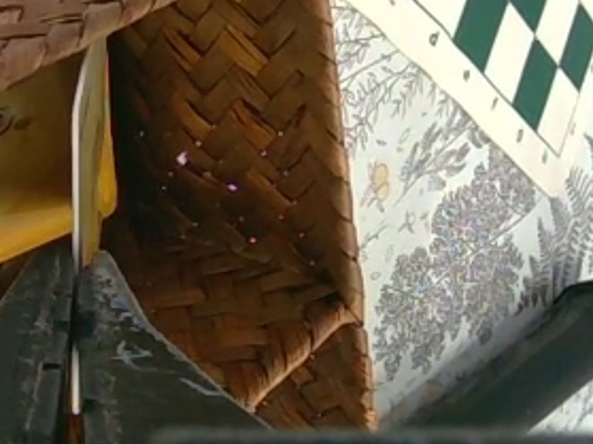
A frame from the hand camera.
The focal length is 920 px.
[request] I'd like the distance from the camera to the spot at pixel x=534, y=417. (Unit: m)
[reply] Looks like 0.481 meters.
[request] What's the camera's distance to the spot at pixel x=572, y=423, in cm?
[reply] 64.8 centimeters.
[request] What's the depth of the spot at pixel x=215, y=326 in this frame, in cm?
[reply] About 22.3 centimeters.
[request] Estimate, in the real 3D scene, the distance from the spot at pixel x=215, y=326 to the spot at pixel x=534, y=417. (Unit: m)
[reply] ~0.296 meters
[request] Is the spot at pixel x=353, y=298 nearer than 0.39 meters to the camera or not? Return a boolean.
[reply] True
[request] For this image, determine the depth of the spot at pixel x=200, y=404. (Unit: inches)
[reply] The depth is 3.4 inches.
